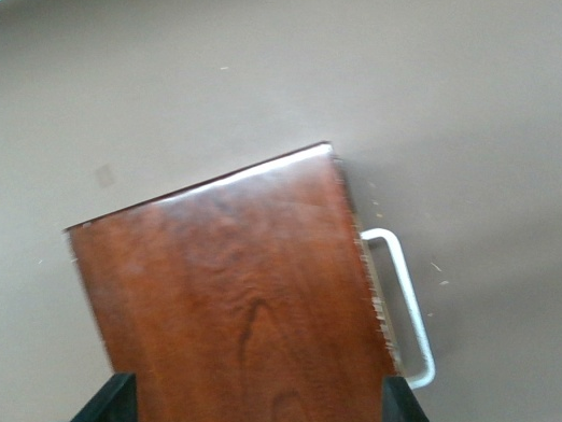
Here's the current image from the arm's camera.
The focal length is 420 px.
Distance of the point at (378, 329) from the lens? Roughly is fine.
36 centimetres
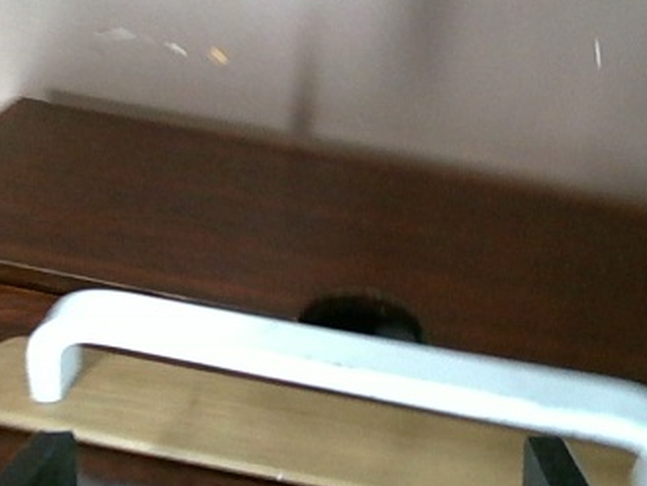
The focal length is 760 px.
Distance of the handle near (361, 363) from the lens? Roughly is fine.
18 centimetres
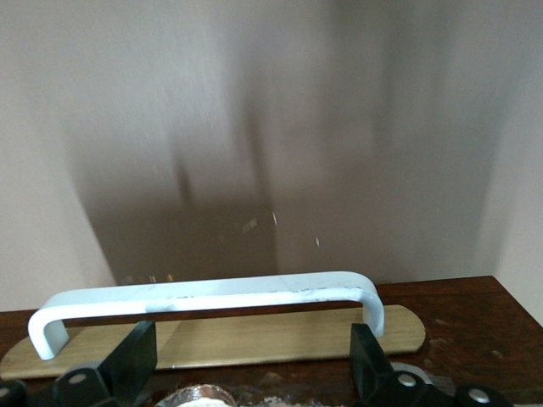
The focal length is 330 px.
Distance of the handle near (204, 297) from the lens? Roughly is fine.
17 centimetres
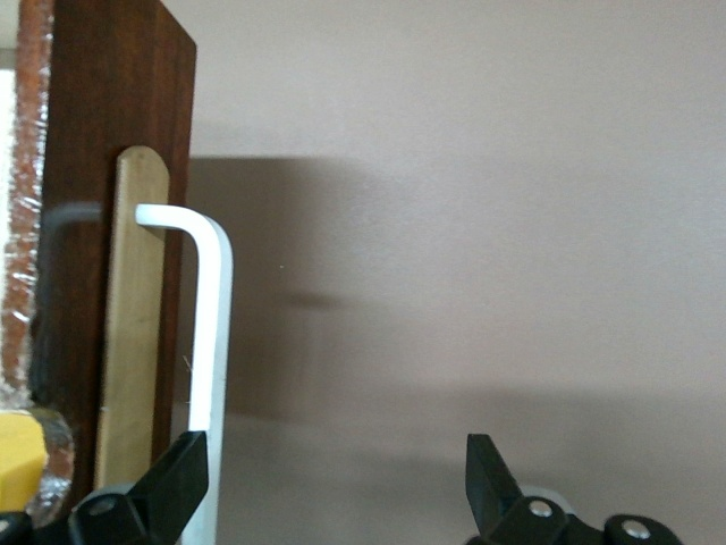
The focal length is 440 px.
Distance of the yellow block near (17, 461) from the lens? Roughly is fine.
16 centimetres
